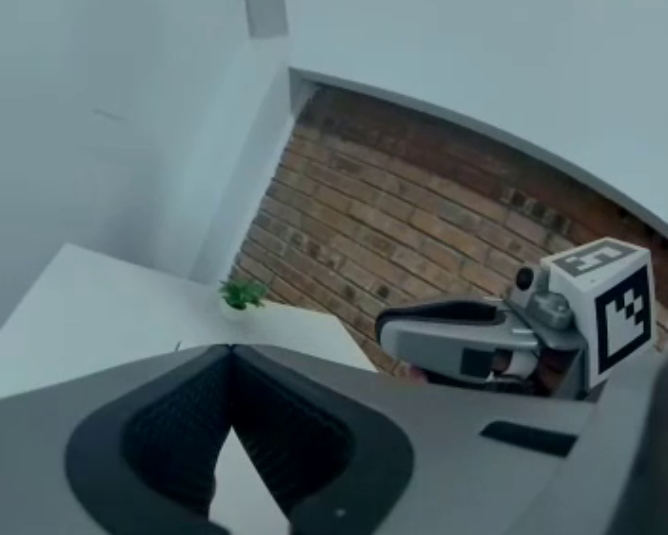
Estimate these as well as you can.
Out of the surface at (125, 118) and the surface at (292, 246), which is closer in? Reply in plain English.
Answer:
The surface at (125, 118) is the nearer one.
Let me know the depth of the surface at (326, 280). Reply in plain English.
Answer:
Roughly 95.7 centimetres from the viewpoint.
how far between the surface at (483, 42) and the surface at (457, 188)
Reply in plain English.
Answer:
Looks like 40.0 centimetres.
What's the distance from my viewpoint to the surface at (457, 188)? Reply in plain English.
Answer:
It's about 82.7 centimetres away.
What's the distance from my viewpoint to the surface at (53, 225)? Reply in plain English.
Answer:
Close to 47.1 centimetres.
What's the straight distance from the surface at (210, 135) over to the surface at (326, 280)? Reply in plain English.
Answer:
~60.6 centimetres
